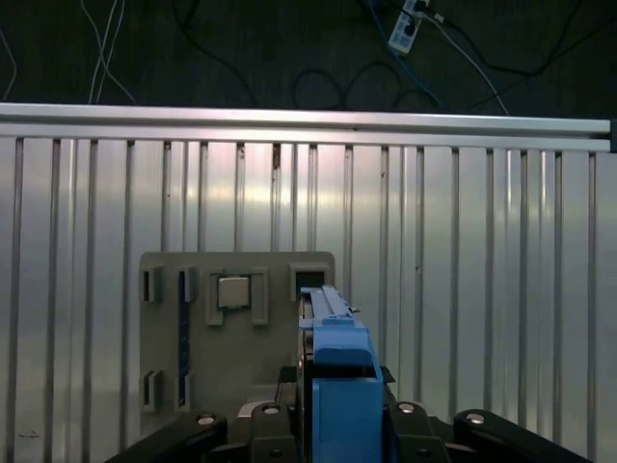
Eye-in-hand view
Comparing how far the blue bracket at pixel (x=340, y=381) and the small silver chip at pixel (x=233, y=290) are from the camera, the nearer is the blue bracket.
The actual distance between the blue bracket at pixel (x=340, y=381) and the small silver chip at pixel (x=233, y=290) is close to 30.1 cm.
A grasp on the small silver chip at pixel (x=233, y=290) requires a jaw opening of about 3.2 cm.
